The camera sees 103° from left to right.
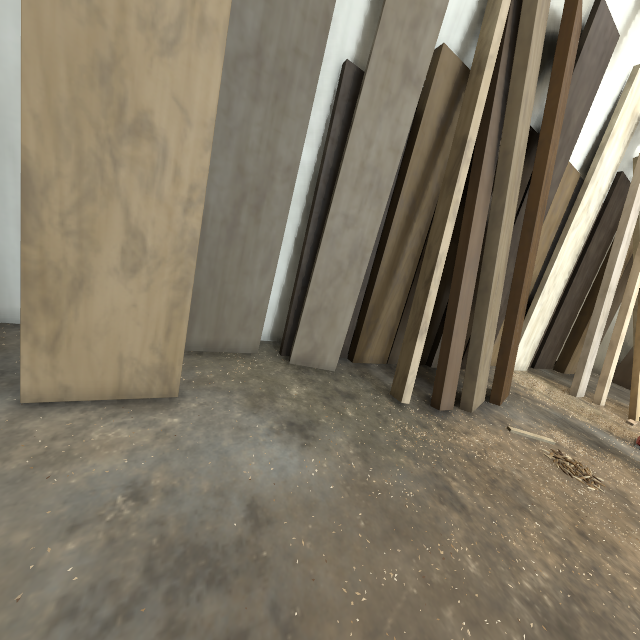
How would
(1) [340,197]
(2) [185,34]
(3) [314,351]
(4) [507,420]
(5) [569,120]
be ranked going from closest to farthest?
(2) [185,34] < (1) [340,197] < (3) [314,351] < (4) [507,420] < (5) [569,120]

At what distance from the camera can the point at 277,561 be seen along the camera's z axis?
0.26 meters

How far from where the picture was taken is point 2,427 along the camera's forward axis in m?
0.30

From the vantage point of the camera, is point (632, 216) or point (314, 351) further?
point (632, 216)

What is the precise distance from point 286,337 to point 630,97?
59.95 inches

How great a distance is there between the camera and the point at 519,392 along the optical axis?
0.93m

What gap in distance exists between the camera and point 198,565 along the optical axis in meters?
0.23

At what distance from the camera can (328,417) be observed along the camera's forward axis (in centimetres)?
48.5

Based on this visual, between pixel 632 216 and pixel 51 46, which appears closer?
pixel 51 46

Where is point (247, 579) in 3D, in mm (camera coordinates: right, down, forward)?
(-67, 241, 236)

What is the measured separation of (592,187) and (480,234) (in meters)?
0.85

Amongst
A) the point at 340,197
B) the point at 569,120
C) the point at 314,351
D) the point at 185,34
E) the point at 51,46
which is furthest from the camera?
the point at 569,120

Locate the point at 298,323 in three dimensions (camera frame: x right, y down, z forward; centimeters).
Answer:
(-5.3, 0.9, 62.6)

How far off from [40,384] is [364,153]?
2.192ft

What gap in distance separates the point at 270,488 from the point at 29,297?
1.229 ft

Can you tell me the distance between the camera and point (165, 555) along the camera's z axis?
0.770 feet

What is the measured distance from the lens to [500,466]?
0.50 meters

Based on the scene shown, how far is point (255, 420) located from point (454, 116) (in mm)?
852

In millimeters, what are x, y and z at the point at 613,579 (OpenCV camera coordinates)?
(395, 349, 342)

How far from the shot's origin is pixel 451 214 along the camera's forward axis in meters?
0.57

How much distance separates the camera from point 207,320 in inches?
21.73

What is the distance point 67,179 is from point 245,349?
1.355ft

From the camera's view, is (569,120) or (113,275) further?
(569,120)
